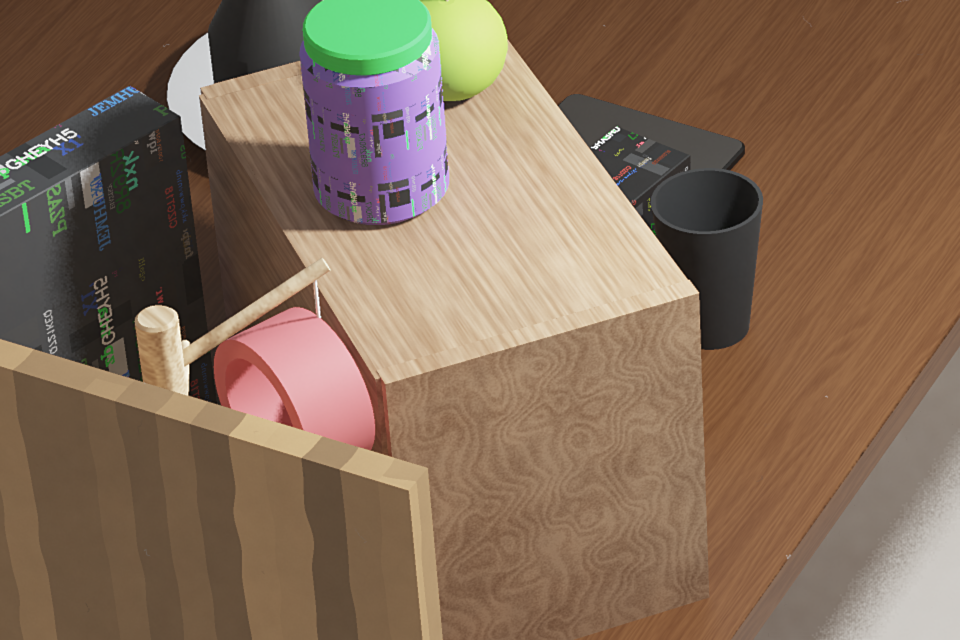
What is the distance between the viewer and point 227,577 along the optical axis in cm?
220.9

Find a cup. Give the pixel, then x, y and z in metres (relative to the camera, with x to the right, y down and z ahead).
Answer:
(713, 245), at (0.159, -0.051, 2.784)

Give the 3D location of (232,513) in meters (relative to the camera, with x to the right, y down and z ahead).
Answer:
(-0.132, 0.103, 2.176)

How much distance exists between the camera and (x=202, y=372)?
2745mm

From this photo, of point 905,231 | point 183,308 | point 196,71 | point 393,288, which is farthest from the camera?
point 196,71

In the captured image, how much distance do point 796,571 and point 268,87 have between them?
47.4 cm

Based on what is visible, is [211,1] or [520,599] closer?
[520,599]

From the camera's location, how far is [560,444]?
8.276 ft

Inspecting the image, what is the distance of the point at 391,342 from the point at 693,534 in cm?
26.3

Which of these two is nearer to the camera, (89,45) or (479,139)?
(479,139)

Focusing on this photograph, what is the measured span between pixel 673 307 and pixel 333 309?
20.9 centimetres

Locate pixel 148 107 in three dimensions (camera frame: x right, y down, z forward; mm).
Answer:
(-214, -137, 2634)

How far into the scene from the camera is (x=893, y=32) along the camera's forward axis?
3154 millimetres

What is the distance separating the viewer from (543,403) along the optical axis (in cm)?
249.8

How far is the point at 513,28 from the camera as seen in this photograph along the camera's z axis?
10.468 feet

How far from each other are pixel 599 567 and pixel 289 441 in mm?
500

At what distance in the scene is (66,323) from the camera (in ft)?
8.634

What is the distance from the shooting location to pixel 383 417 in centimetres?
246.6
